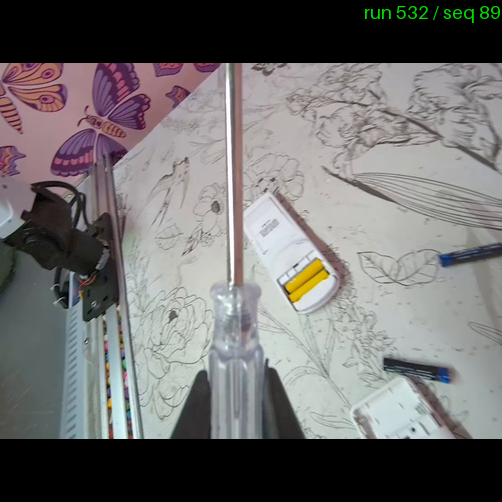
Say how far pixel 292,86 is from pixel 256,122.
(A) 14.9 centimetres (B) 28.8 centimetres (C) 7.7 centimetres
(C) 7.7 centimetres
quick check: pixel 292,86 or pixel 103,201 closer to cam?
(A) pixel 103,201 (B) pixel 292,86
(B) pixel 292,86
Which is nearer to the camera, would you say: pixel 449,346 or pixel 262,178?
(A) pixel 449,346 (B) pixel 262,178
(A) pixel 449,346
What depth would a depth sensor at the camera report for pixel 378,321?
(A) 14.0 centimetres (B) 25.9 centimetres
(B) 25.9 centimetres
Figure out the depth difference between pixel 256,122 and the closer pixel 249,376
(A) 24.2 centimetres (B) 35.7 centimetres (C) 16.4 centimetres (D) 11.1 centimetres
(B) 35.7 centimetres
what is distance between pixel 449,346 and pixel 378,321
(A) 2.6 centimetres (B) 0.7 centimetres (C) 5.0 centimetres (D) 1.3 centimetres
(C) 5.0 centimetres
